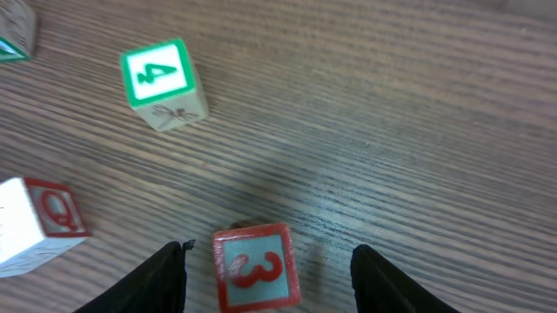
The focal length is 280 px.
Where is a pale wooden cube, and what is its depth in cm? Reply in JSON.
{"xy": [43, 229], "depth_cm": 11.0}
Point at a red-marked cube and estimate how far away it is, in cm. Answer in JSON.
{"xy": [258, 283], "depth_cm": 10.2}
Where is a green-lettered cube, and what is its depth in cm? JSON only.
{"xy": [167, 100], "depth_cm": 12.4}
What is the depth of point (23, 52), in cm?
15.7
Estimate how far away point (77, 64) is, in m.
0.162
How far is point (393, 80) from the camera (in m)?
0.162
